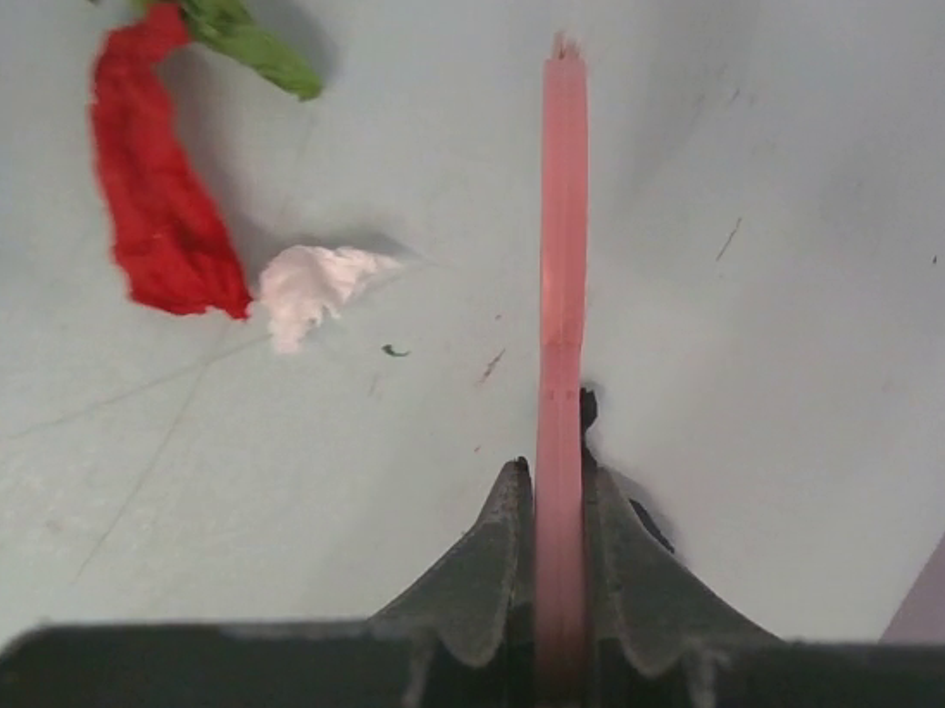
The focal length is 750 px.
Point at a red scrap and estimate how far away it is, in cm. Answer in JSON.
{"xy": [175, 255], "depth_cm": 28.9}
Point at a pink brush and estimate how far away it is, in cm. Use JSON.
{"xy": [566, 565], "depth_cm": 9.7}
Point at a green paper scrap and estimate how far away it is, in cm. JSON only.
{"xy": [226, 30], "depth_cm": 28.2}
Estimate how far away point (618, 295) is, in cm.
37.3
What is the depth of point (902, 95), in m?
0.40
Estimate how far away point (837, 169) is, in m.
0.40
